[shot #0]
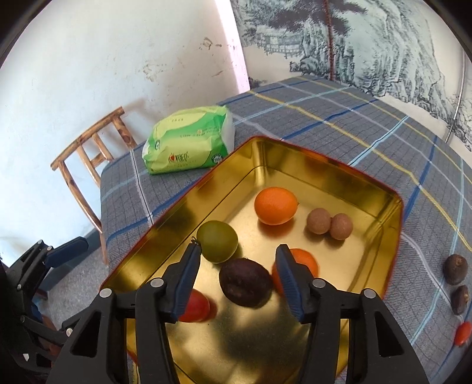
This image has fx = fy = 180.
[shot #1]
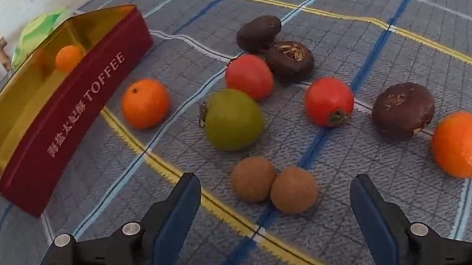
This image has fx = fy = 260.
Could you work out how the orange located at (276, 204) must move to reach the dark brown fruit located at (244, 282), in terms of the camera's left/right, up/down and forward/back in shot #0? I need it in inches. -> left: 1, down: 2, back: 1
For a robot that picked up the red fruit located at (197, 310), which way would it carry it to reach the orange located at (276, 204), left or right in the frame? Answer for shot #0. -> right
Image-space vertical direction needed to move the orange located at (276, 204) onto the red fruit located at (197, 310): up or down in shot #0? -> down
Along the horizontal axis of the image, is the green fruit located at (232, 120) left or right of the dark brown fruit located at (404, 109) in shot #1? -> left
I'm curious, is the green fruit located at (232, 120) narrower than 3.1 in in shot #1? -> yes
